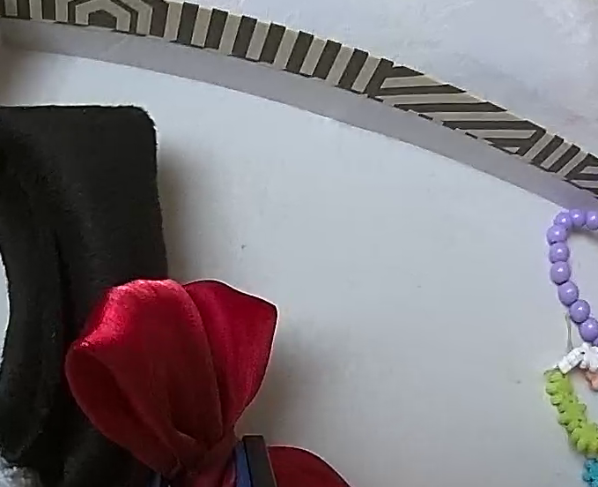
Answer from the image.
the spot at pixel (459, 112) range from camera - 8 inches
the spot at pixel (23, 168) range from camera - 5 inches
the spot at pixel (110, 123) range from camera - 6 inches
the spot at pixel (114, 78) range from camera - 7 inches
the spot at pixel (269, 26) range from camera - 7 inches
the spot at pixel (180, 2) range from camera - 7 inches
